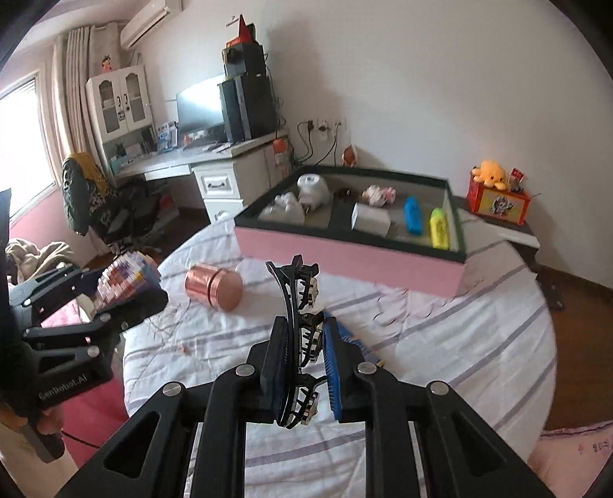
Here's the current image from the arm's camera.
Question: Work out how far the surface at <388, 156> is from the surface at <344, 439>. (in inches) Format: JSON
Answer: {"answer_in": 51.3}

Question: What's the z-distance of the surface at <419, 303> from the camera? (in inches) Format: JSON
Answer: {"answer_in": 8.6}

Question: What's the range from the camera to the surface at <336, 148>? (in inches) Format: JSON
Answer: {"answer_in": 50.4}

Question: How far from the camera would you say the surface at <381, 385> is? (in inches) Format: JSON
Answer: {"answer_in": 2.5}

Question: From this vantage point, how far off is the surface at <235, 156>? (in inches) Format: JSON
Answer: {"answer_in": 40.4}

